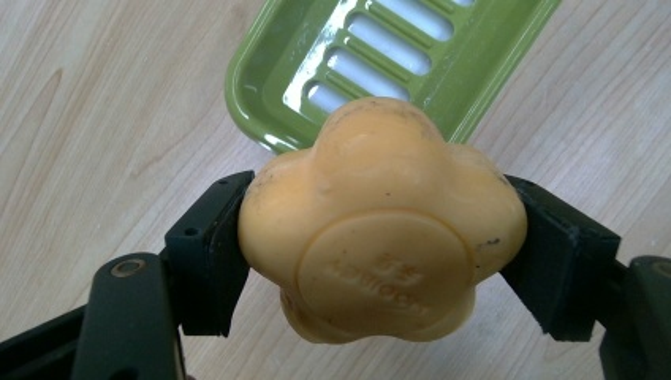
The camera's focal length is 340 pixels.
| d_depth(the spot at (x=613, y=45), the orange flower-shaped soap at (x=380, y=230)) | 9.9 centimetres |
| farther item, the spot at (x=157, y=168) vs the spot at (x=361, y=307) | The spot at (x=157, y=168) |
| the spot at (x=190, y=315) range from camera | 6.5 centimetres |
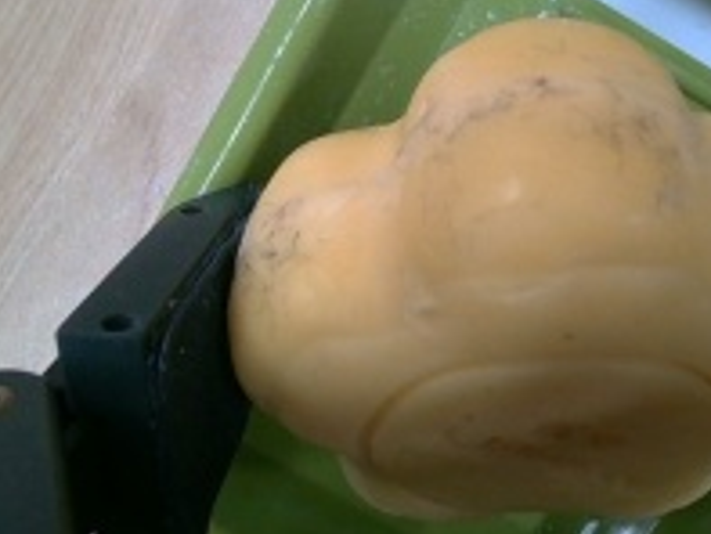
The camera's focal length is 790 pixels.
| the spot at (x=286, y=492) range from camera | 11.0 centimetres |
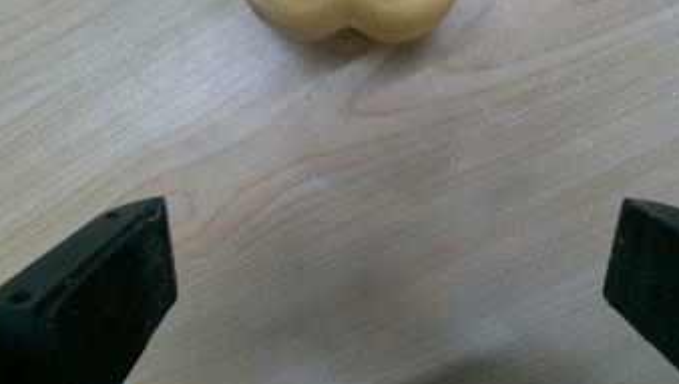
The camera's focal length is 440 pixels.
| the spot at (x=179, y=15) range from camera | 12.5 centimetres |
